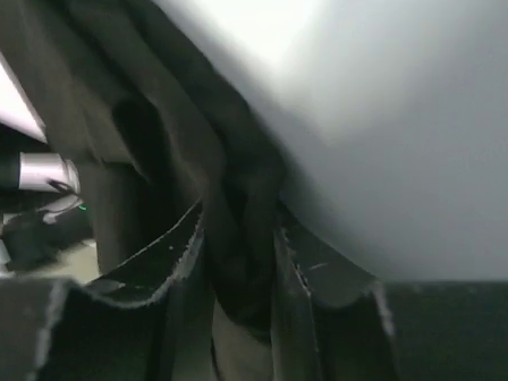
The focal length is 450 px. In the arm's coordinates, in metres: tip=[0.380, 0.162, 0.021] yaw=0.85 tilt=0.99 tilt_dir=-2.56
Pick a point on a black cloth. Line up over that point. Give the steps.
Black cloth: pixel (210, 155)
Going straight down, the gripper lands at: (239, 193)
Gap right in the image ~ -0.014 m
Gap up in the image ~ 0.008 m
Image right, in the arm's axes = (cos(yaw), sin(yaw)) = (cos(0.85), sin(0.85)) = (0.660, 0.751)
Image up, in the arm's axes = (-sin(yaw), cos(yaw)) = (-0.751, 0.660)
Move = gap right * image right + gap up * image up = -0.014 * (0.660, 0.751) + 0.008 * (-0.751, 0.660) = (-0.015, -0.005) m
Goal = tip + move = (0.380, 0.162) + (-0.015, -0.005) = (0.365, 0.157) m
Distance to move = sqrt((-0.015)**2 + (-0.005)**2) = 0.016 m
Lined up to begin with (within 0.02 m)? 0.016 < 0.02, so yes
